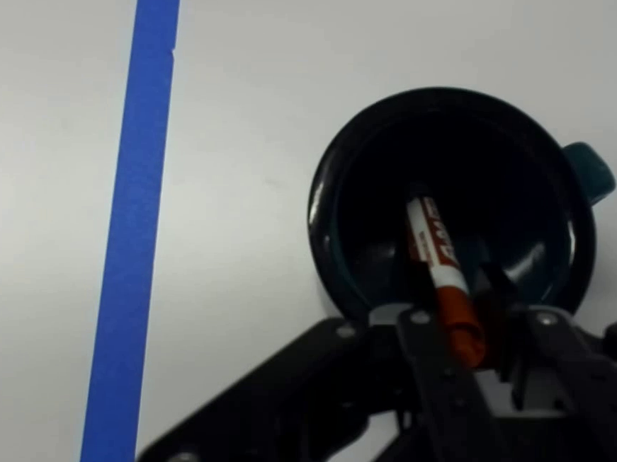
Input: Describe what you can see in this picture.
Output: A gripper is at a marker with a red-orange cap that sits in a dark mug on a white surface, with a strip of blue tape to the left.
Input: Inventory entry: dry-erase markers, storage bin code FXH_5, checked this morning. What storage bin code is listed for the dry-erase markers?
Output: Bin code FXH_5
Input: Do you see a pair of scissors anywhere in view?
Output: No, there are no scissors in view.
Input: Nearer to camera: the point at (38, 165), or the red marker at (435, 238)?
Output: the red marker at (435, 238)
